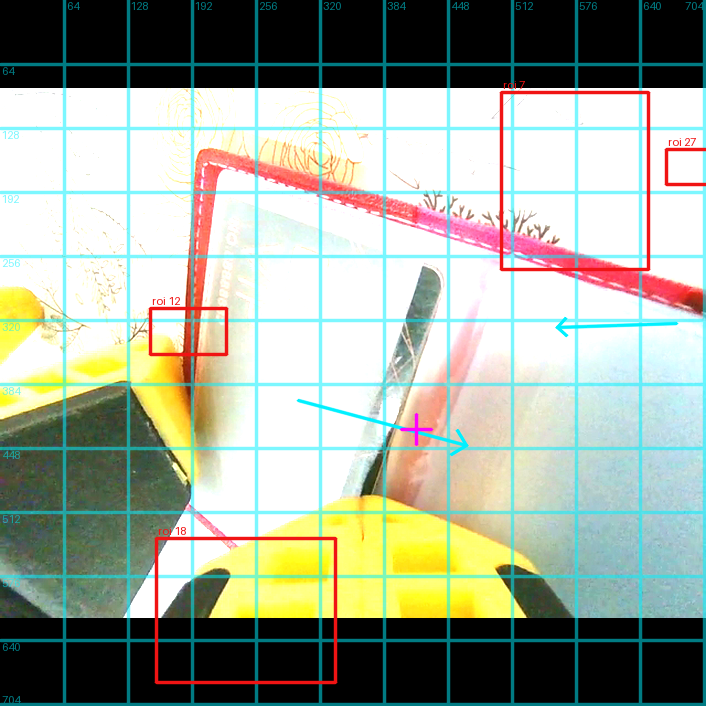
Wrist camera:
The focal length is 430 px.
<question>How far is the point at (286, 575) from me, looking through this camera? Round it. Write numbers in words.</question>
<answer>Seven centimetres</answer>
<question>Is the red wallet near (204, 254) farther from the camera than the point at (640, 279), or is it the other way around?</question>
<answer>The red wallet near (204, 254)</answer>
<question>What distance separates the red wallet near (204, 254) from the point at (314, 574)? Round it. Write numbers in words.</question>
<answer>Eight centimetres</answer>
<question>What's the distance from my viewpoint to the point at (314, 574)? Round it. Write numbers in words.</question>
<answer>Seven centimetres</answer>
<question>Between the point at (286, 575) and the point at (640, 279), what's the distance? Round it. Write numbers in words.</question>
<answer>Seven centimetres</answer>
